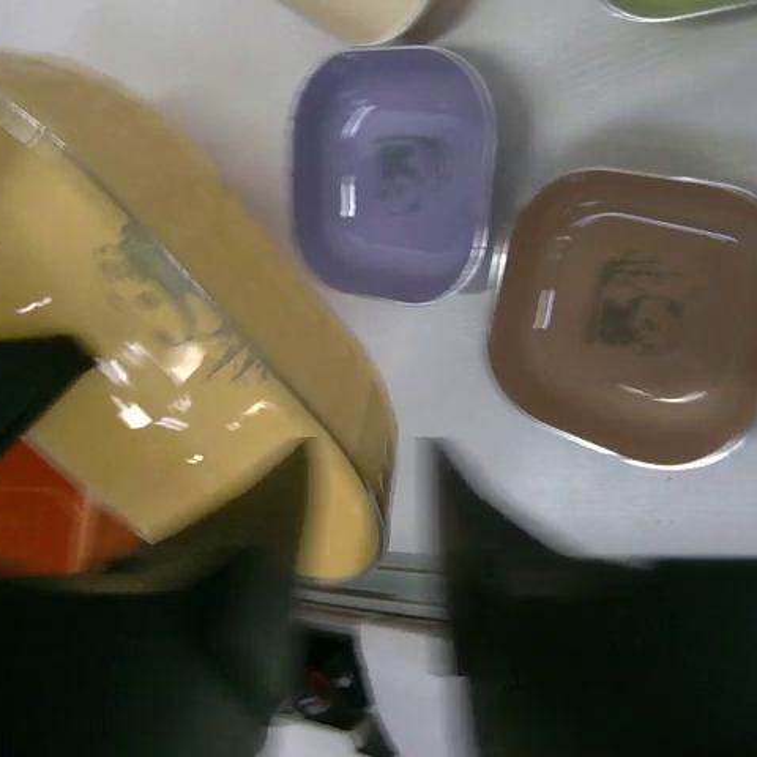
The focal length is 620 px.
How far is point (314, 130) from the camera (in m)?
0.401
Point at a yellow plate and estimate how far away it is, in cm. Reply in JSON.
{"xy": [144, 272], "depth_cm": 16.8}
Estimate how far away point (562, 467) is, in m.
0.387
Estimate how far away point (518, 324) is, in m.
0.365
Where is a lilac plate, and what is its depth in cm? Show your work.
Pixel: (396, 122)
Edges: (389, 298), (397, 47)
Size in pixels = sqrt((397 - 389)^2 + (298 - 47)^2) = 251 px
Actual size ≈ 14.8 cm
Distance from the camera = focal length * actual size / size in pixels = 620 * 14.8 / 251 = 36.6 cm
